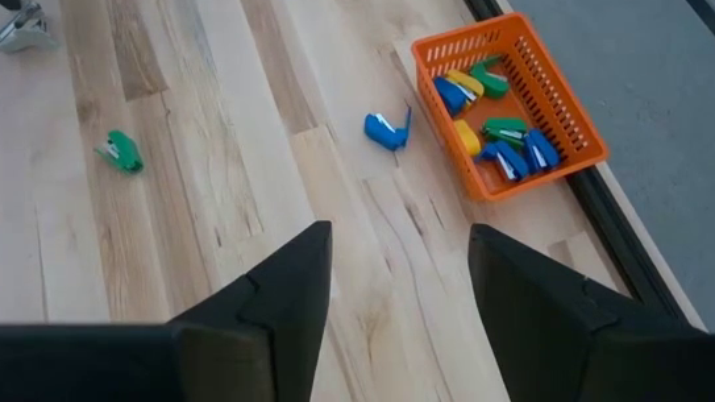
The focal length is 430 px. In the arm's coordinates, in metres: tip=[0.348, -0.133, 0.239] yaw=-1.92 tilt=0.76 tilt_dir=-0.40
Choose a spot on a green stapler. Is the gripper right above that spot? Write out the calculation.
Green stapler: pixel (123, 153)
Going straight down, the gripper lands at: (357, 313)
Error right in the image ≈ -0.203 m
Error up in the image ≈ 0.124 m
Image right, in the arm's axes = (cos(yaw), sin(yaw)) = (cos(-1.92), sin(-1.92)) = (-0.342, -0.940)
Image up, in the arm's axes = (-sin(yaw), cos(yaw)) = (0.940, -0.342)
Move = error right * image right + error up * image up = -0.203 * (-0.342, -0.940) + 0.124 * (0.940, -0.342) = (0.186, 0.148) m
Goal = tip + move = (0.348, -0.133) + (0.186, 0.148) = (0.534, 0.015) m
Distance to move = sqrt(0.186^2 + 0.148^2) = 0.238 m
Lined up (within 0.02 m)? 0.238 >= 0.02, so no
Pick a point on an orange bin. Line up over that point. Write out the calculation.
Orange bin: pixel (558, 125)
Going straight down, the gripper lands at: (357, 313)
Error right in the image ≈ 0.175 m
Error up in the image ≈ 0.155 m
Image right, in the arm's axes = (cos(yaw), sin(yaw)) = (cos(-1.92), sin(-1.92)) = (-0.342, -0.940)
Image up, in the arm's axes = (-sin(yaw), cos(yaw)) = (0.940, -0.342)
Move = error right * image right + error up * image up = 0.175 * (-0.342, -0.940) + 0.155 * (0.940, -0.342) = (0.086, -0.218) m
Goal = tip + move = (0.348, -0.133) + (0.086, -0.218) = (0.434, -0.351) m
Distance to move = sqrt(0.086^2 + (-0.218)^2) = 0.234 m
Lined up already (within 0.02 m)? 0.234 >= 0.02, so no
